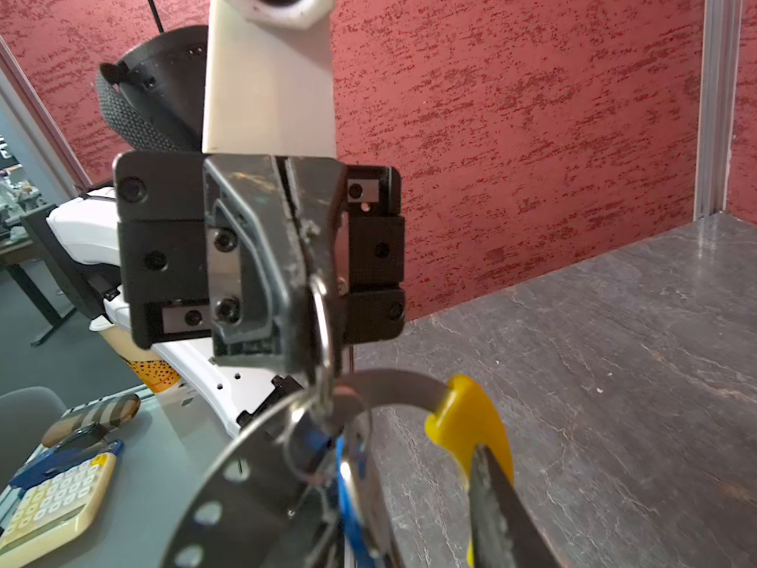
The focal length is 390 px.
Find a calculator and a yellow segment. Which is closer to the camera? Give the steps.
Calculator: pixel (56, 511), depth ≈ 52.8 cm
Yellow segment: pixel (464, 426), depth ≈ 9.4 cm
Depths: 9.4 < 52.8
Closer to the camera: yellow segment
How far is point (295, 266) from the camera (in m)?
0.077
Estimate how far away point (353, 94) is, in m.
0.594
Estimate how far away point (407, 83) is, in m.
0.598
